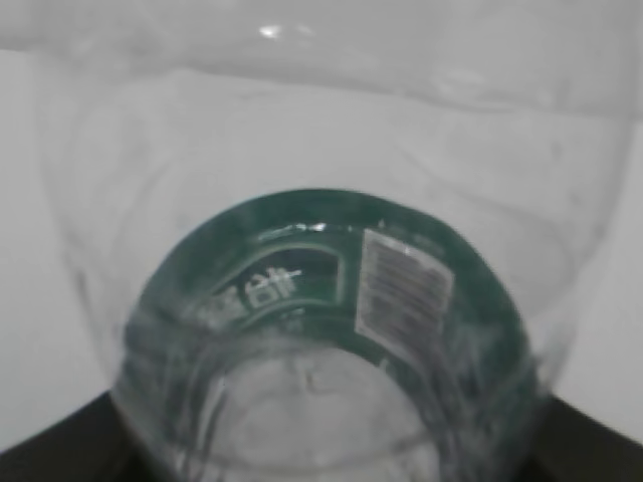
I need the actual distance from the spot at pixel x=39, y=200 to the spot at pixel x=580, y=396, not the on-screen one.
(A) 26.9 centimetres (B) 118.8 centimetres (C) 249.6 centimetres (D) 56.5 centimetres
A
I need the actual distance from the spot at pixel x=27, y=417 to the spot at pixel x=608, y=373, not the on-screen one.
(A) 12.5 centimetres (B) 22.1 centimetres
B
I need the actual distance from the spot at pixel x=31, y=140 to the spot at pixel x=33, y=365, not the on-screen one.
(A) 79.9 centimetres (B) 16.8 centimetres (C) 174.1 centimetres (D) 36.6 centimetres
B
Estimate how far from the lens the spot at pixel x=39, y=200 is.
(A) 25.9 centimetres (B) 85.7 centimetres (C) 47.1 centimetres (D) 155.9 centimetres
A
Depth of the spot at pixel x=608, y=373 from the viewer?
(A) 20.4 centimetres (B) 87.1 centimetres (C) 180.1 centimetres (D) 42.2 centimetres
A
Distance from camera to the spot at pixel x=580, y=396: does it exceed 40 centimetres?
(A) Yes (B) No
B
